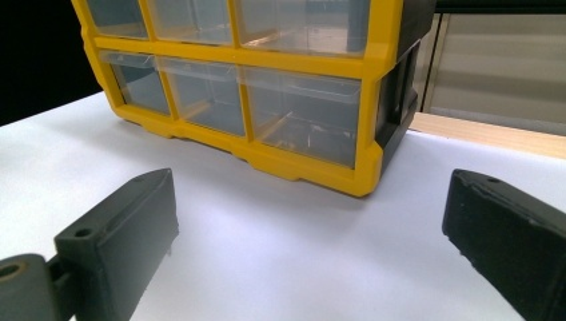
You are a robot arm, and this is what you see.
nearer the camera? point (287, 26) or point (94, 199)
point (287, 26)
Tell me the depth offset from point (110, 240) to point (271, 286).
13.2 centimetres
Range to point (127, 265)?
6.8 centimetres
depth of point (346, 14)
19.6 centimetres
Compute the depth of point (531, 35) in camera coordinates.
105.9 centimetres
